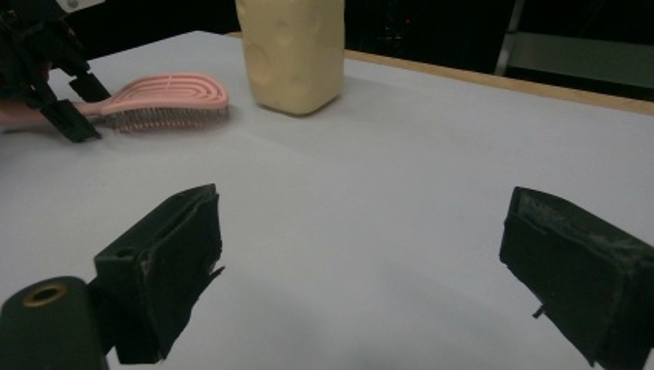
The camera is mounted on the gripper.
Operator: Find the depth of pixel <576, 336>.
(1) 23.1 cm (2) 3.7 cm (3) 6.9 cm (4) 12.6 cm
Robot: 3
Operator: Is the brush at <165, 96> nearer to the point the photo was taken from than pixel <532, 40>?
(1) No (2) Yes
Robot: 2
Operator: Which has more distance from the camera: pixel <178, 139> or pixel <178, 245>?
(1) pixel <178, 245> (2) pixel <178, 139>
Robot: 2
Operator: Is the separation between pixel <124, 96> and the camera under 68 cm?
(1) Yes (2) No
Robot: 1
Operator: Which one is more distant from the lens: the cream cup at <295, 53> or pixel <630, 84>?
(1) pixel <630, 84> (2) the cream cup at <295, 53>
Robot: 1
Operator: Report the depth value at pixel <465, 344>.
(1) 15.4 cm (2) 9.0 cm (3) 5.2 cm
Robot: 1
